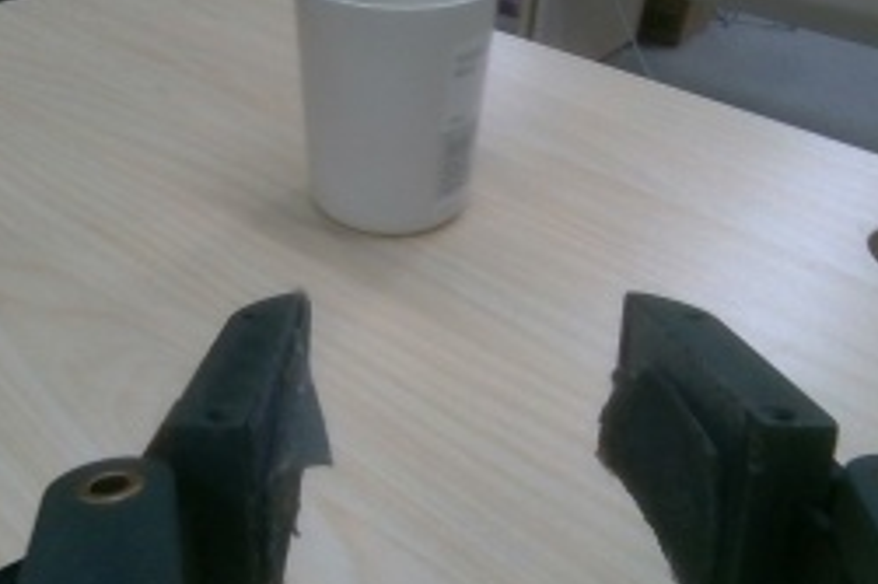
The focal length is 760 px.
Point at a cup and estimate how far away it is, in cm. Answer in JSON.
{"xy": [372, 99], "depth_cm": 27.1}
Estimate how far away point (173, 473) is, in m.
0.069
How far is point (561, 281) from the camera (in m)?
0.298
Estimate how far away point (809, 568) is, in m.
0.071
